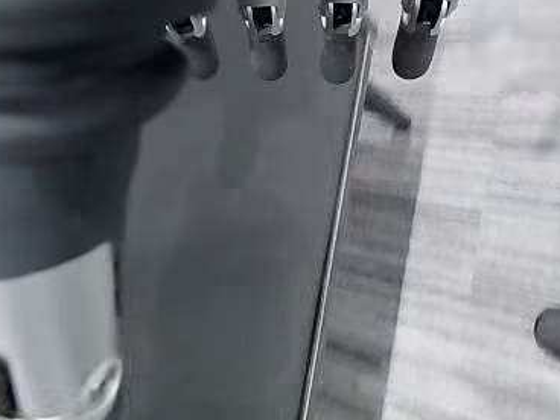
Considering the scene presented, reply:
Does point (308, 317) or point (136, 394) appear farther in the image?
point (308, 317)

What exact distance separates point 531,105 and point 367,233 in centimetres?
28.5

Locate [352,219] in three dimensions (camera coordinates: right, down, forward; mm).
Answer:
(112, 14, 735)

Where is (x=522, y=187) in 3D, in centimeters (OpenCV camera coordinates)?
(31.7, -3.0, 61.4)

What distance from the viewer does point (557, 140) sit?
0.597m

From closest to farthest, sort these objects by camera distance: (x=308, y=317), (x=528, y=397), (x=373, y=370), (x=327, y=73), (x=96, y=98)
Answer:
1. (x=96, y=98)
2. (x=327, y=73)
3. (x=308, y=317)
4. (x=528, y=397)
5. (x=373, y=370)

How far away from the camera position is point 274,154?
0.348 m

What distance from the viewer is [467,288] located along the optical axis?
63.9 centimetres

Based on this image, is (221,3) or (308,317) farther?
(308,317)

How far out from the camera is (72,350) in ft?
0.264

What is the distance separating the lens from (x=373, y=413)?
0.692 metres

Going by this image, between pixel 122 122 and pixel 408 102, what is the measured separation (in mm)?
690

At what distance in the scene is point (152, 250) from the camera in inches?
10.66

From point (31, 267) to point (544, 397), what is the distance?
2.168 feet

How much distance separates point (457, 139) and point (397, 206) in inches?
4.98

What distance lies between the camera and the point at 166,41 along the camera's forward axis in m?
0.072

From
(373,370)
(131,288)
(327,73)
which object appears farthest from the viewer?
(373,370)

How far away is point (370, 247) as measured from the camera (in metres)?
0.716

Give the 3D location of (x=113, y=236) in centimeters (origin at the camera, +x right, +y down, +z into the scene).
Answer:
(-2.7, 0.4, 8.1)

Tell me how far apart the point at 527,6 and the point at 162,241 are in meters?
0.611

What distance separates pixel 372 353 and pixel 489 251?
22.1cm

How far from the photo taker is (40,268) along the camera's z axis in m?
0.070
